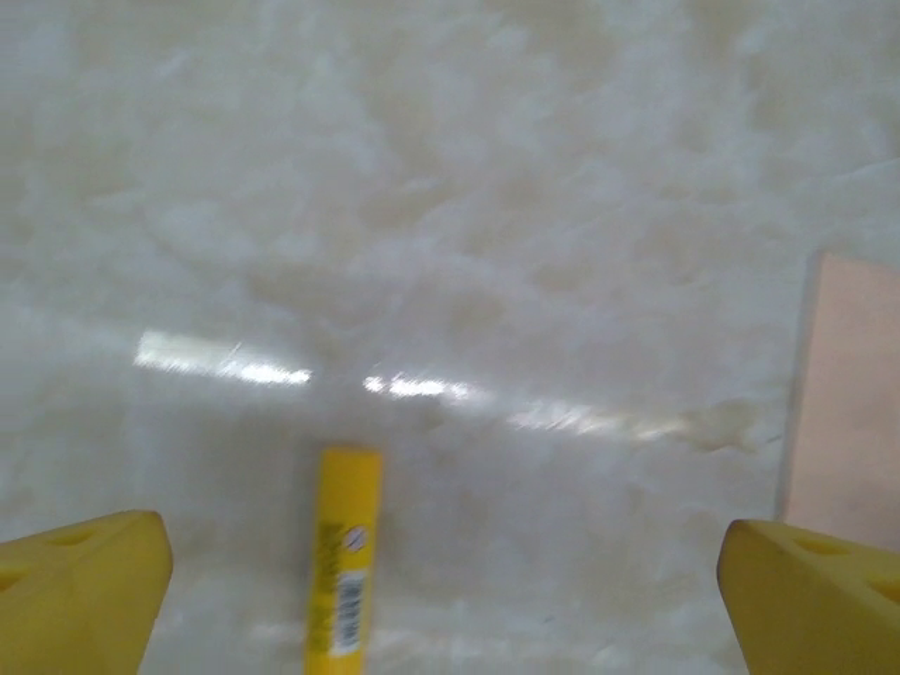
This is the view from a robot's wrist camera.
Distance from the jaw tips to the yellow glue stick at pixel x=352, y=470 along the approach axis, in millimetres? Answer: 108
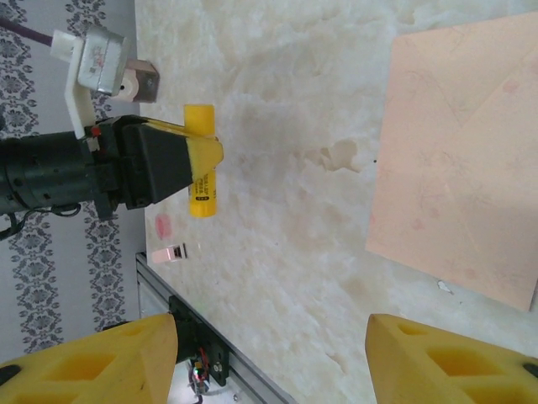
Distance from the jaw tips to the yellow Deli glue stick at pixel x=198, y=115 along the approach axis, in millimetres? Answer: 203
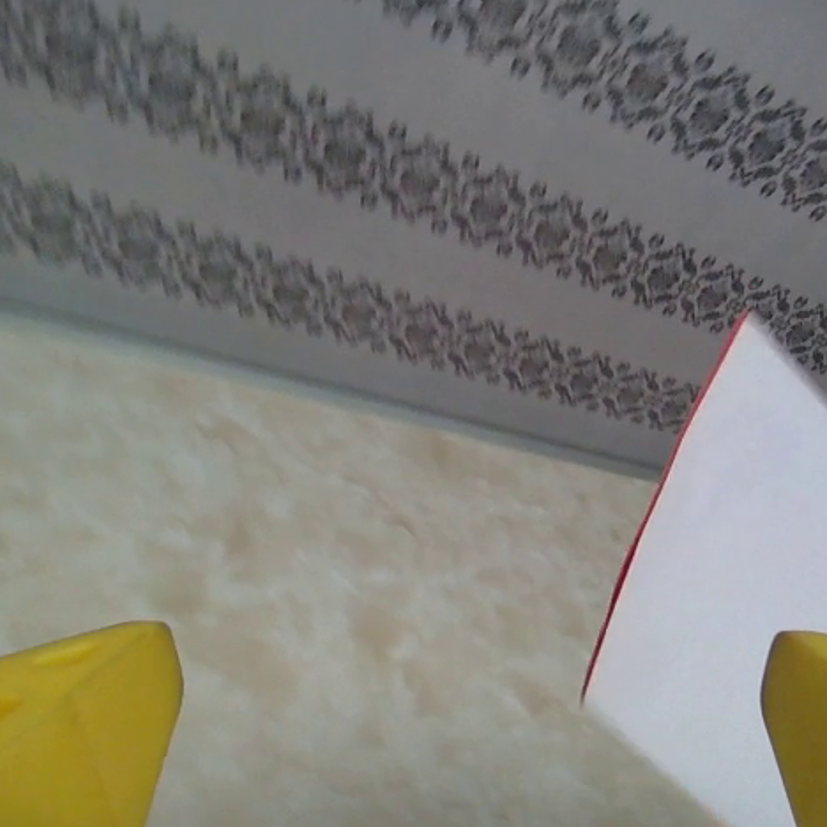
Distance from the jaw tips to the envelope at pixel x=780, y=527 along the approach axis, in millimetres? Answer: 88
